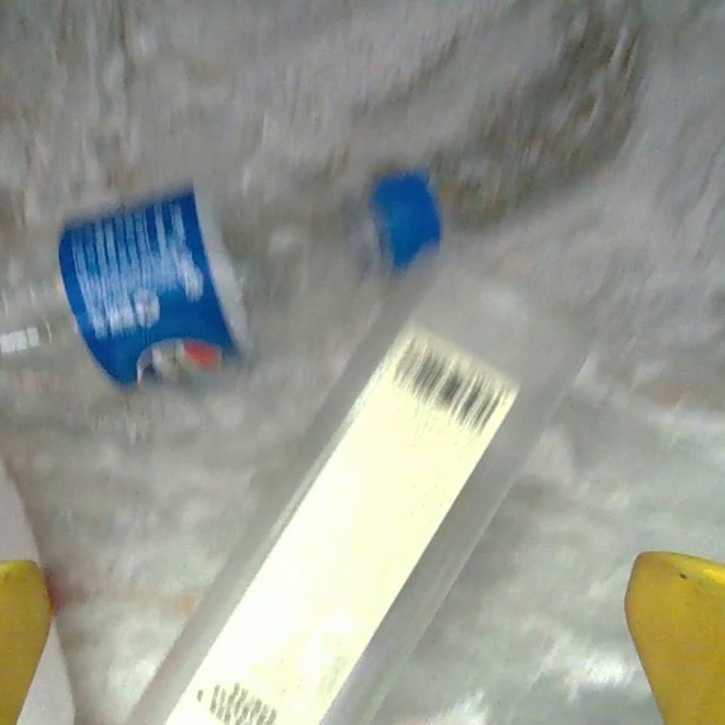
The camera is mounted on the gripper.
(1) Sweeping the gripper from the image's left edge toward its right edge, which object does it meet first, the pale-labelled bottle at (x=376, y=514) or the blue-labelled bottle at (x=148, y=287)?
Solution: the blue-labelled bottle
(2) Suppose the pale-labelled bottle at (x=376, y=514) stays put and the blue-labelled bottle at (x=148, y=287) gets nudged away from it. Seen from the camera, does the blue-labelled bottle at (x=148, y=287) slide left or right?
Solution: left
